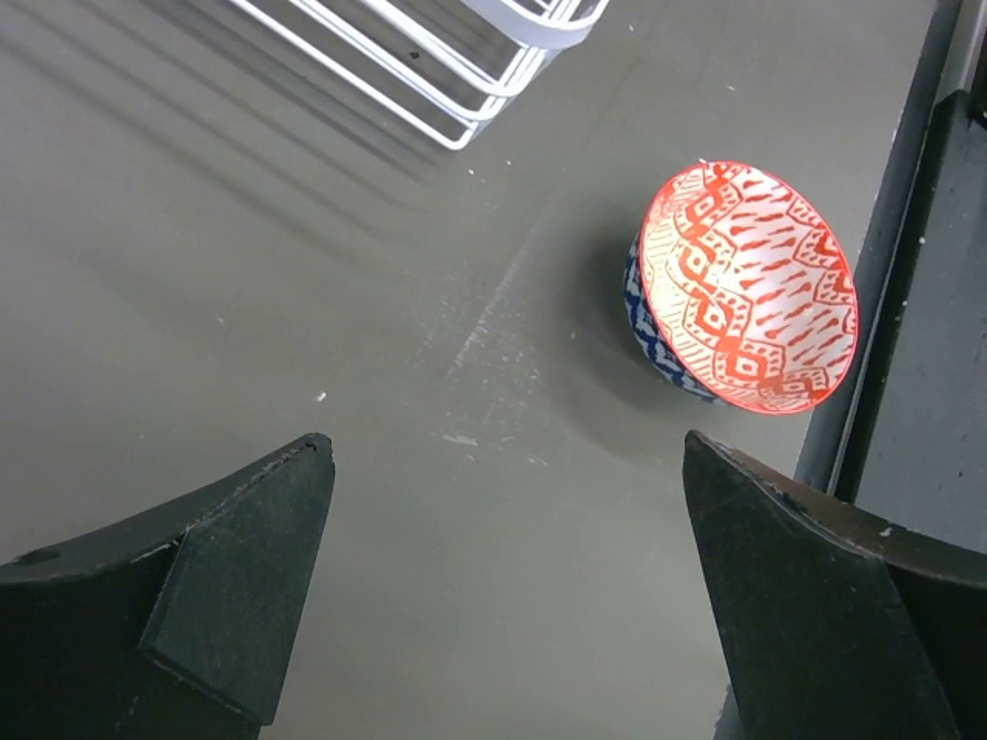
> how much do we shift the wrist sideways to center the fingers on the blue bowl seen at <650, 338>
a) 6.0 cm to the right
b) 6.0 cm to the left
a) 6.0 cm to the right
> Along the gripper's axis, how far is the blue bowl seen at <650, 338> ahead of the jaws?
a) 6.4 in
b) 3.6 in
b) 3.6 in
